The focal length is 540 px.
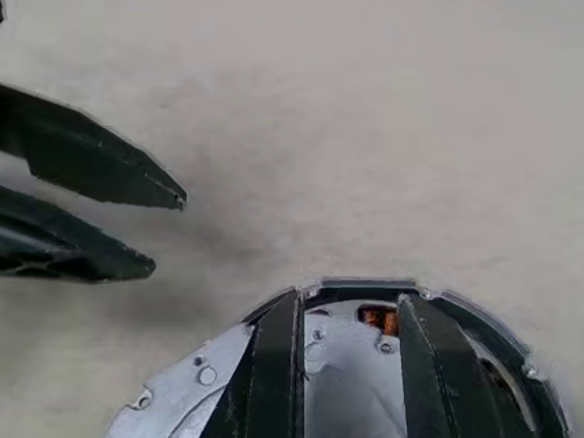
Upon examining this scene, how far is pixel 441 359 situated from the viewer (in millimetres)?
78

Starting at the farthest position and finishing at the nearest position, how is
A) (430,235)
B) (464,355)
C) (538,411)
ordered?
(430,235)
(538,411)
(464,355)

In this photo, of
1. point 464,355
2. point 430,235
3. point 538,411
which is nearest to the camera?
point 464,355

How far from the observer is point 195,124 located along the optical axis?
243mm

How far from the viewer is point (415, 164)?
209 millimetres

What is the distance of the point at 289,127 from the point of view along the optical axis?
233 mm

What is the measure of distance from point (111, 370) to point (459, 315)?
0.10 m

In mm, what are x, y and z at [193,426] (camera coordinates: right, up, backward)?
(-18, -38, -97)

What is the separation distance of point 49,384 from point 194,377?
80 millimetres

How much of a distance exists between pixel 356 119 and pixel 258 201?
60 millimetres

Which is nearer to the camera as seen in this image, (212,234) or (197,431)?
(197,431)

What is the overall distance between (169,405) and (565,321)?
0.12m

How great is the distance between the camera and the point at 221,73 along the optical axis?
26.7 centimetres

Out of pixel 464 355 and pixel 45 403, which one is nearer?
pixel 464 355

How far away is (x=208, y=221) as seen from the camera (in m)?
0.20

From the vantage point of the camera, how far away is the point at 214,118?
244mm

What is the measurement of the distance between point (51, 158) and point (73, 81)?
0.14m

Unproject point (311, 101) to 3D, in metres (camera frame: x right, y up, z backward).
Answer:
(0.009, 0.052, -0.244)

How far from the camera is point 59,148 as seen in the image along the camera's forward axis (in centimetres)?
15.6

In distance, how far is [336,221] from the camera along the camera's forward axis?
0.634 feet

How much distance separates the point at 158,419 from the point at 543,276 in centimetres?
12.4

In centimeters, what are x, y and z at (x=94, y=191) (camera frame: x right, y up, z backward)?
(-5.9, 0.8, -16.2)

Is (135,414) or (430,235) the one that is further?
(430,235)
